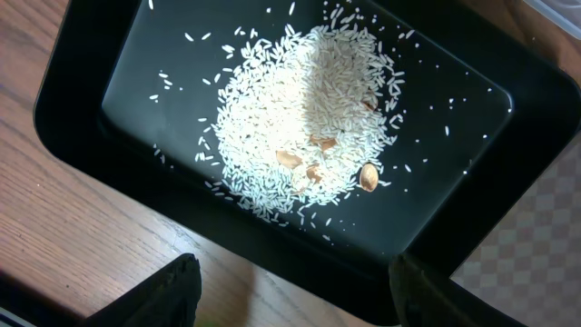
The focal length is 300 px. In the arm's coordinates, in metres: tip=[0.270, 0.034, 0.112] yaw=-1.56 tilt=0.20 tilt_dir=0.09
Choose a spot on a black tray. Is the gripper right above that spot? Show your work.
Black tray: at (434, 219)
Spot straight below the gripper: (294, 170)
Error right in the picture ≈ 0.104 m
Error up in the picture ≈ -0.036 m
Picture right, in the arm's axes = (cos(yaw), sin(yaw)) = (cos(-1.56), sin(-1.56)) = (0.011, -1.000)
Picture up, in the arm's axes = (-sin(yaw), cos(yaw)) = (1.000, 0.011)
Move = error right × picture right + error up × picture up = 0.104 × (0.011, -1.000) + (-0.036) × (1.000, 0.011) = (-0.035, -0.104) m
Goal = tip + move = (0.270, 0.034) + (-0.035, -0.104) = (0.235, -0.070) m
Length of the move = √((-0.035)² + (-0.104)²) = 0.110 m
Lined up (within 0.02 m)? 0.110 ≥ 0.02, so no
